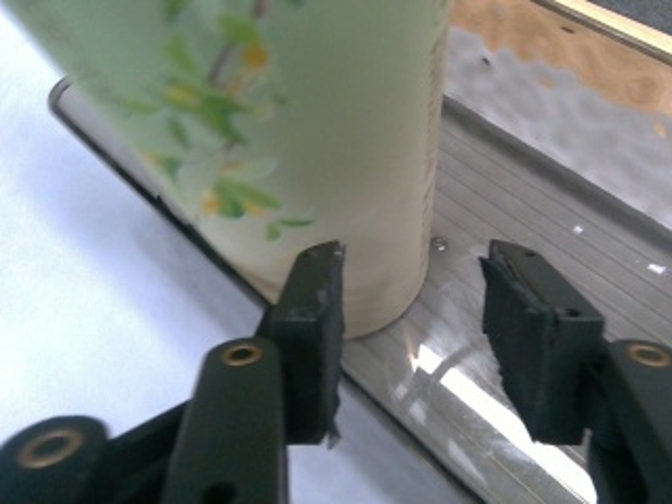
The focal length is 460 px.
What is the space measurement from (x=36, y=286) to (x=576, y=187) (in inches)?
10.46

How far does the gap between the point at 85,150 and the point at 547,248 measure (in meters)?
0.252

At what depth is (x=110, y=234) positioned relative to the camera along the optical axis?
24.0 cm

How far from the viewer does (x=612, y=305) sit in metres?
0.185

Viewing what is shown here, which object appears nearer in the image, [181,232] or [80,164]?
[181,232]

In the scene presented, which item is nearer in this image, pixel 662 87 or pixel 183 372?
pixel 662 87

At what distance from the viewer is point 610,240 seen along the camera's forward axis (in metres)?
0.197

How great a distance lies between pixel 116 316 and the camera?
0.219 meters

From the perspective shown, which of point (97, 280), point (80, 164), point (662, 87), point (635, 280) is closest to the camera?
point (662, 87)

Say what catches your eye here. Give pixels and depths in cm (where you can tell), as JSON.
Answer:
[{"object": "green bottle", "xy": [288, 135]}, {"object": "tray floor", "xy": [603, 253], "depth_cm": 19.5}]

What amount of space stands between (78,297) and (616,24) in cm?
25.5

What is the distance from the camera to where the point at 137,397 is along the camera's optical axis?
0.201 meters

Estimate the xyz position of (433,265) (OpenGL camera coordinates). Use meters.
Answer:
(0.045, -0.006, -0.205)

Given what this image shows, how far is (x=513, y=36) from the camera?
186 millimetres

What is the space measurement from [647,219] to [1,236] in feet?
1.051

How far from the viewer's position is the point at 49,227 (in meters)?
0.247

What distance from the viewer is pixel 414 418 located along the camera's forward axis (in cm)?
17.9

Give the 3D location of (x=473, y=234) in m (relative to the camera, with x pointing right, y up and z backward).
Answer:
(0.064, 0.008, -0.208)
